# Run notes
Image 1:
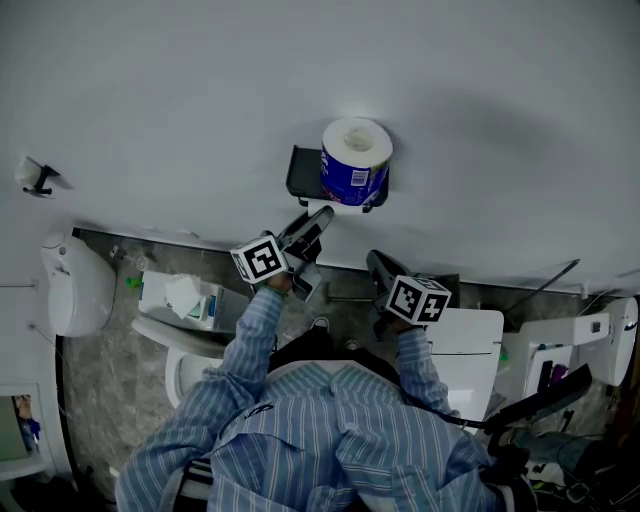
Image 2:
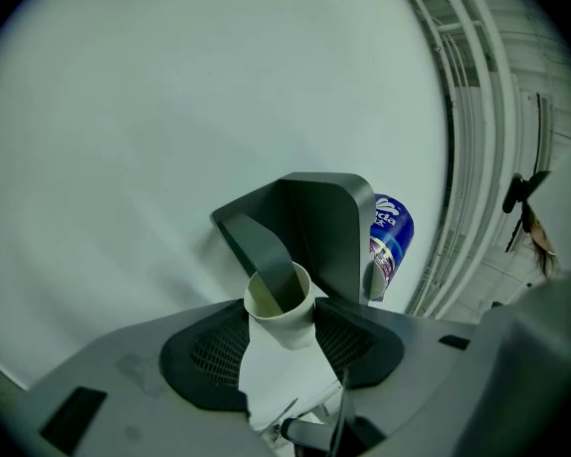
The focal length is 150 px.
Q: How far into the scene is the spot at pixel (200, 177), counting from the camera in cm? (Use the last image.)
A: 11.4
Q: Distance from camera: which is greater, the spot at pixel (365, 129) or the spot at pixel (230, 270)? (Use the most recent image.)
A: spot at pixel (365, 129)
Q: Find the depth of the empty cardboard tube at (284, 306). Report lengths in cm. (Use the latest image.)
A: 9.2
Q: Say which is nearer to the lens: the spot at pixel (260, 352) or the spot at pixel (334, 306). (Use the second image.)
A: spot at pixel (334, 306)
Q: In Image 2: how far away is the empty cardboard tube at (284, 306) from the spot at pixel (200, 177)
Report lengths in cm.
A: 12.1
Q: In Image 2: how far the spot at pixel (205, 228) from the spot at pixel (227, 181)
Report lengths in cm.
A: 4.8
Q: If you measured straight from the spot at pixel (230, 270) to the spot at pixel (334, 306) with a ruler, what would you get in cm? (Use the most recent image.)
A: 12.0
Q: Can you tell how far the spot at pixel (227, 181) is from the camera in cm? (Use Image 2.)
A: 12.7
